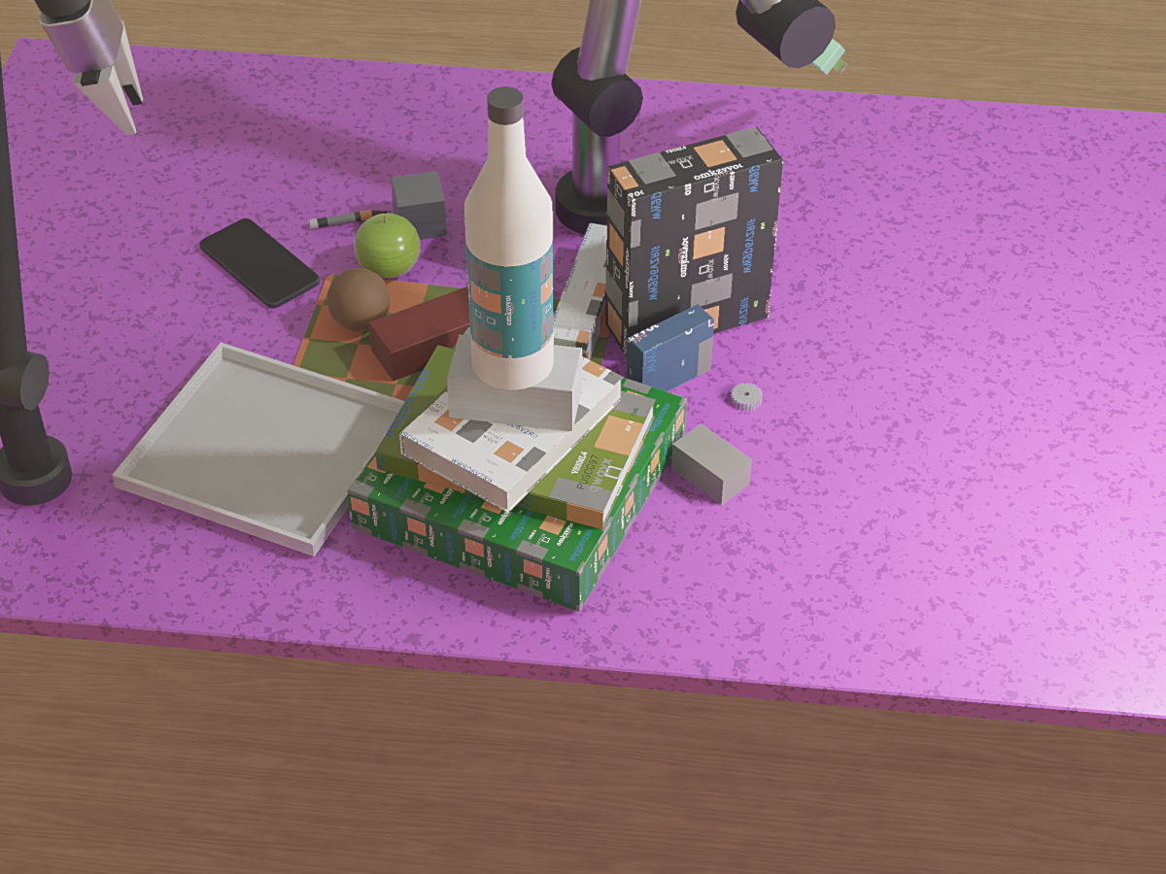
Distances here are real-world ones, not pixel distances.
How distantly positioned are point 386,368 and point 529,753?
2.619 ft

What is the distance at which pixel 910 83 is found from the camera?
3.76 meters

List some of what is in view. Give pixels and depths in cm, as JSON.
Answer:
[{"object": "box", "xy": [419, 332], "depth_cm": 208.1}, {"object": "ball", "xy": [358, 298], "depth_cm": 209.4}]

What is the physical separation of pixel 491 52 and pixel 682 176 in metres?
1.91

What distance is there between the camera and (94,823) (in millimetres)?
2626

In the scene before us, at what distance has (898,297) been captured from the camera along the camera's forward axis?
2187 mm

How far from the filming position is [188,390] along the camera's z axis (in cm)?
205.7

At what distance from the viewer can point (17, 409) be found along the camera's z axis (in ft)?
6.21

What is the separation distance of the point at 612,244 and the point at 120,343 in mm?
534

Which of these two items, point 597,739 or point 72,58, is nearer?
point 72,58

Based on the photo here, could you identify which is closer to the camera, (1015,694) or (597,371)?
(1015,694)

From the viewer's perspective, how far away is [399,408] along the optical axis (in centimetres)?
204.7

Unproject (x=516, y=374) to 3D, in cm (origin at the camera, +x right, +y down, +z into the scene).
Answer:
(-6.1, -5.7, 183.4)

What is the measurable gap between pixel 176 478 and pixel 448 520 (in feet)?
0.98

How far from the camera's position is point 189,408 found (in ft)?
6.75

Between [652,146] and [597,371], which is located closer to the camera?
[597,371]

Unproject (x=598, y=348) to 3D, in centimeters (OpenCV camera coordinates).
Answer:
(1.6, -9.4, 212.5)

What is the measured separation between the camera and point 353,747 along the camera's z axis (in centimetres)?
271.1
